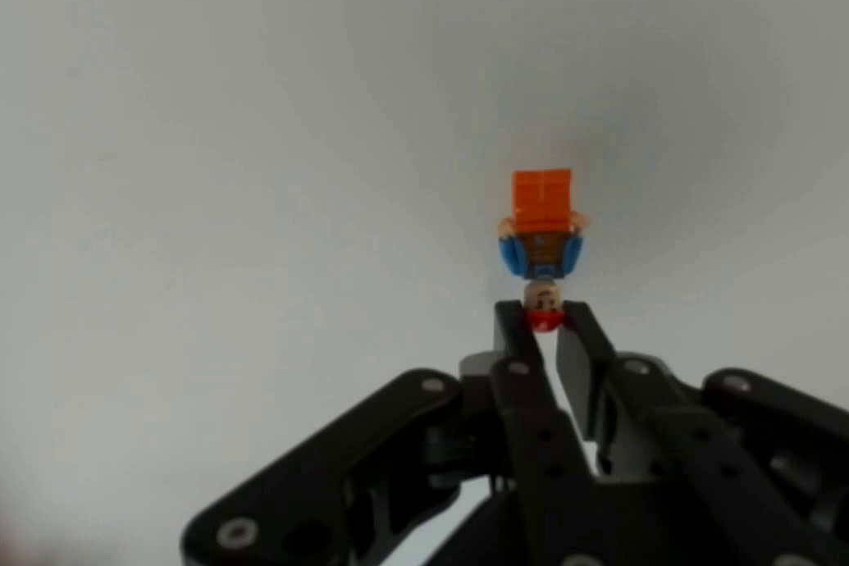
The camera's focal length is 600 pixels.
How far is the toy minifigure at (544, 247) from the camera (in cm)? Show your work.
Physical size ≈ 2.2 cm
Edge pixels: (499, 236), (577, 256)
Apparent size = √((577 - 499)² + (256 - 236)²) = 81 px
Distance = focal length × physical size / apparent size = 600 × 2.2 / 81 = 16.3 cm
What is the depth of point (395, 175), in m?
0.183
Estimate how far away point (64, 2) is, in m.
0.175
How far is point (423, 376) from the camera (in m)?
0.121
